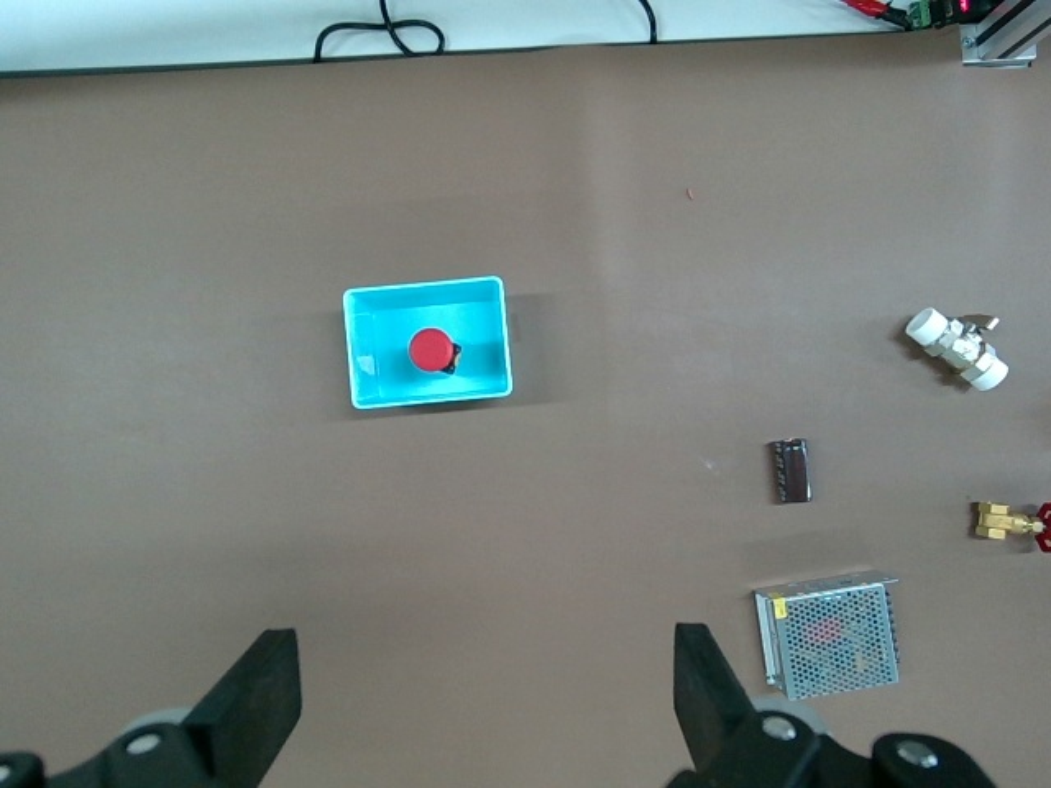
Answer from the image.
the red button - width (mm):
44
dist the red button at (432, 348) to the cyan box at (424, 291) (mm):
65
